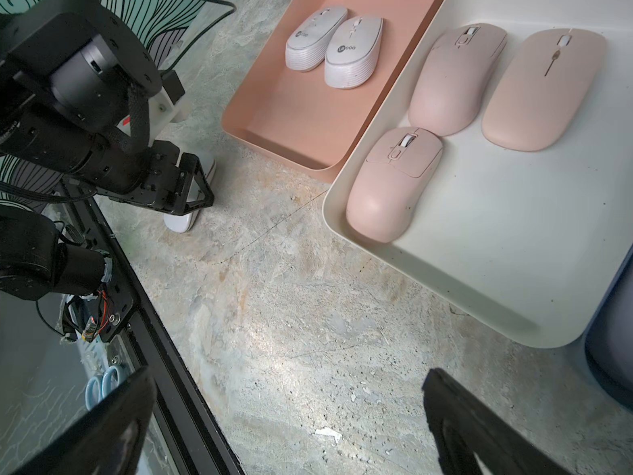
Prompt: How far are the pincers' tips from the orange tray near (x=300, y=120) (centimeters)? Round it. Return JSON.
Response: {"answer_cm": 31}

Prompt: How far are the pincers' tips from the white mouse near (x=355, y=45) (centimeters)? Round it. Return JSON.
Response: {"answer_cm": 33}

